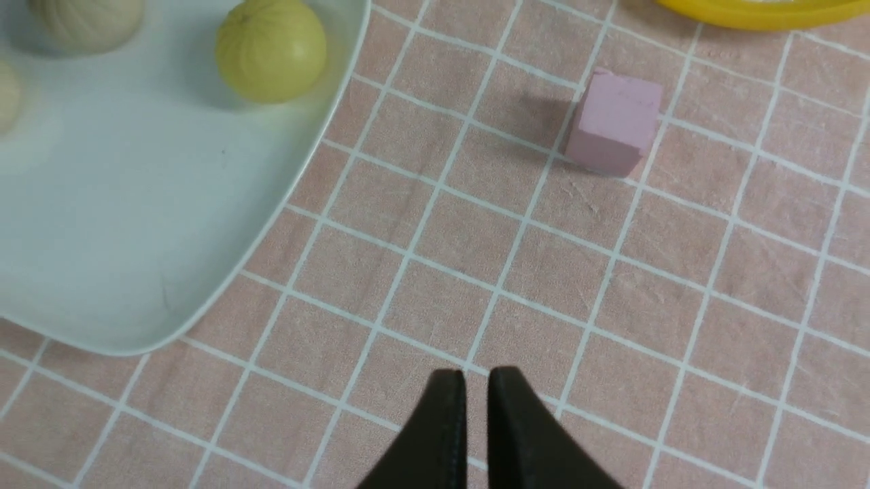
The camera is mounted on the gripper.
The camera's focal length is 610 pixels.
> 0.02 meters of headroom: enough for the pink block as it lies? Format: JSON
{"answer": false}
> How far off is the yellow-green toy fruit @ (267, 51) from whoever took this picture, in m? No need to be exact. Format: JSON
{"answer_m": 0.29}
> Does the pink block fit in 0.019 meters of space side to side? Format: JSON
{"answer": false}
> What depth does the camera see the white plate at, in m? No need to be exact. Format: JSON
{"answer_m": 0.31}
